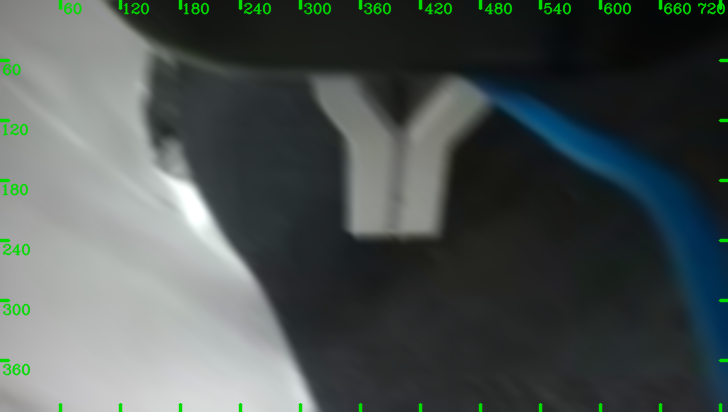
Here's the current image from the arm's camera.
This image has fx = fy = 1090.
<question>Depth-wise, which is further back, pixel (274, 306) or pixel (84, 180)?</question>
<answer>Pixel (274, 306), by depth.</answer>
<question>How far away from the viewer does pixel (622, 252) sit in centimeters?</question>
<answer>That's 60.0 cm.</answer>
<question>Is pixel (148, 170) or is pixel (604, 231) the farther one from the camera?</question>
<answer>Looks like pixel (148, 170).</answer>
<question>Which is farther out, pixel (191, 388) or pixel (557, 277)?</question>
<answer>Pixel (557, 277), it's more distant.</answer>
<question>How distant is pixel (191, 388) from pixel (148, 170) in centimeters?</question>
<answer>The distance is about 21.3 cm.</answer>
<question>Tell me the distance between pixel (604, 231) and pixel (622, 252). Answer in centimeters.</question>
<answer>About 1.7 cm, straight-line.</answer>
